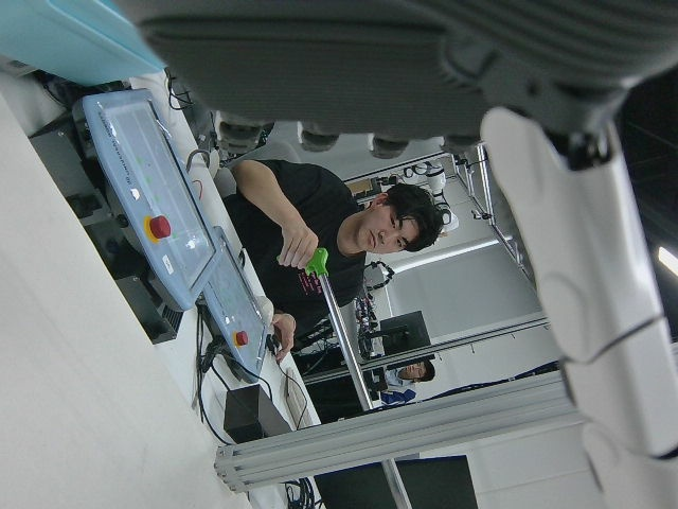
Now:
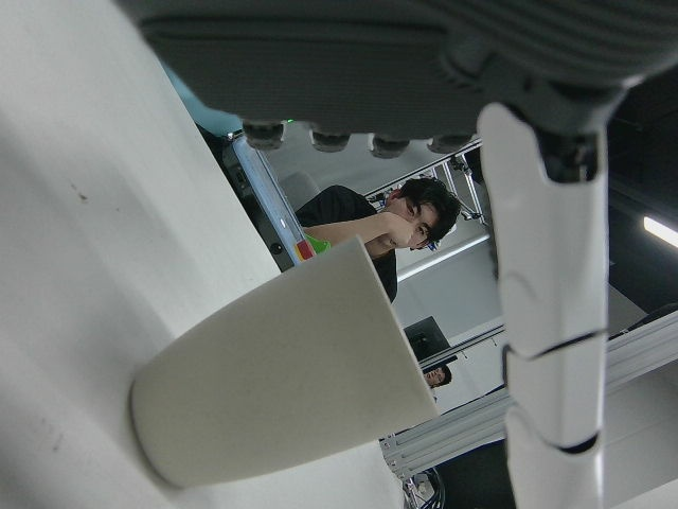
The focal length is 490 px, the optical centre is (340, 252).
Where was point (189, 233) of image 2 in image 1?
out of view
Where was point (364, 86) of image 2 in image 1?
on the gripper
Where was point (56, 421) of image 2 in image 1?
out of view
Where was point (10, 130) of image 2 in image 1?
out of view
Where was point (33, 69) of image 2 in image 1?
out of view
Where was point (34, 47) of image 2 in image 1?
out of view
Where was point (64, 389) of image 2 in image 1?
out of view
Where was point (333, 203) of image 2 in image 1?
[297, 182]
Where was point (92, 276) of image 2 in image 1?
out of view
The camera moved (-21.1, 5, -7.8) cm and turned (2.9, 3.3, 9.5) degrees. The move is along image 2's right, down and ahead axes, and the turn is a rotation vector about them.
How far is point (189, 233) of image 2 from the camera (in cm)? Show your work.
In image 1: out of view, so can't triangulate
Estimated depth ≈ 34.3 cm
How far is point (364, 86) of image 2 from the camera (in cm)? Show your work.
In image 1: it moves with the camera, so can't triangulate
Estimated depth ≈ 8.4 cm
